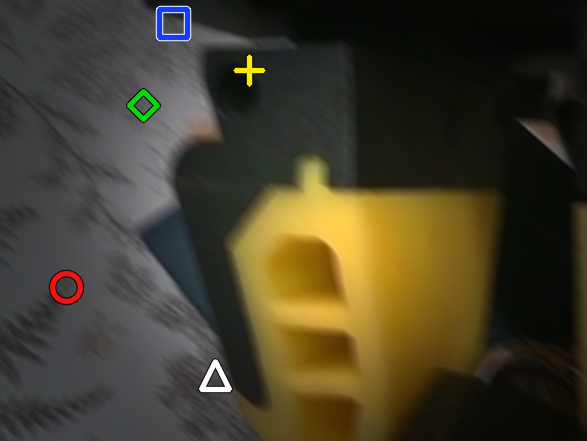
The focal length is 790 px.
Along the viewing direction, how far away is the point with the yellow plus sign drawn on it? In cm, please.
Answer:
Looks like 9.3cm.
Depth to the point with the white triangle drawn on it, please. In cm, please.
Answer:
That's 27.3cm.
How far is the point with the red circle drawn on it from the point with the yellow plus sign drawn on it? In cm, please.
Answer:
Around 19.7cm.
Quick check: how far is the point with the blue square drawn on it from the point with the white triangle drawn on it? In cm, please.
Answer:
It's about 19.1cm.
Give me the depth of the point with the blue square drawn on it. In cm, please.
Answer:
39.5cm, roughly.
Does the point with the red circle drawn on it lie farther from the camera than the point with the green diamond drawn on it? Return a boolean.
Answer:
false
